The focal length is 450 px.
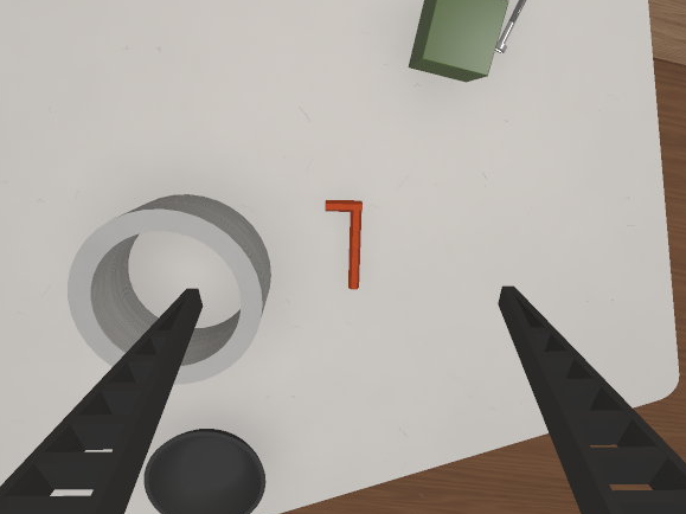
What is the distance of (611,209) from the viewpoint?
0.935 ft

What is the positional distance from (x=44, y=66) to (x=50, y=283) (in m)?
0.12

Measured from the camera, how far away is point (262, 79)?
0.25m

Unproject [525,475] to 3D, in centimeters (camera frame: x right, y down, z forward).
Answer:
(14.1, 16.9, 34.4)

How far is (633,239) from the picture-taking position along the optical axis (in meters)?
0.29

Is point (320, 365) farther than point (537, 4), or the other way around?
point (320, 365)

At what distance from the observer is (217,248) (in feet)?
0.75

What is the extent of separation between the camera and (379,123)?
0.26 metres

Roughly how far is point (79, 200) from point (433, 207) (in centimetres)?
21.1

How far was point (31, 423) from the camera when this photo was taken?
1.000 feet

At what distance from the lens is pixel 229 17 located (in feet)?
0.79

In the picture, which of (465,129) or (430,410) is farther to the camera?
(430,410)

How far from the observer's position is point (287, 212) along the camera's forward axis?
0.27 meters

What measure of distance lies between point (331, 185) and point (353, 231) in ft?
0.10

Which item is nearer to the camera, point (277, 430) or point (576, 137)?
point (576, 137)

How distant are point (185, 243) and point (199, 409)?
11.8cm

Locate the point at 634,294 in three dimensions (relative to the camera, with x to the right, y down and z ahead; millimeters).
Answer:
(200, 26, 303)
